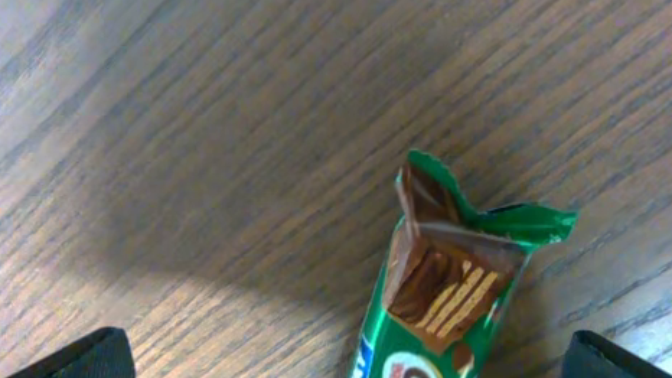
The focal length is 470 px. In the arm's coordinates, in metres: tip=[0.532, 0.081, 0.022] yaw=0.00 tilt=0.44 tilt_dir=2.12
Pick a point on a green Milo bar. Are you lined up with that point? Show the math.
Green Milo bar: pixel (433, 310)
Going straight down, the gripper lands at: (354, 326)
Error right in the image ≈ 0.018 m
Error up in the image ≈ 0.008 m
Image right, in the arm's axes = (cos(yaw), sin(yaw)) = (cos(0.00), sin(0.00)) = (1.000, 0.000)
Image up, in the arm's axes = (-sin(yaw), cos(yaw)) = (0.000, 1.000)
Move = error right · image right + error up · image up = 0.018 · (1.000, 0.000) + 0.008 · (0.000, 1.000) = (0.018, 0.008) m
Goal = tip + move = (0.532, 0.081) + (0.018, 0.008) = (0.550, 0.089) m
Distance to move = √(0.018² + 0.008²) = 0.01970 m
Lined up (within 0.02 m)? 0.01970 < 0.02, so yes
